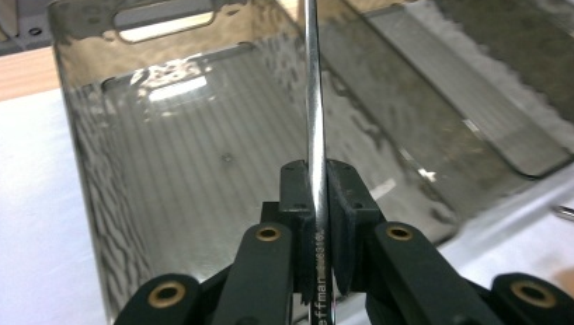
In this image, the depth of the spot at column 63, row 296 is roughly 18.3 cm.
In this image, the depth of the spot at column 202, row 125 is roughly 25.8 cm.
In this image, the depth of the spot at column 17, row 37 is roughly 130.4 cm.
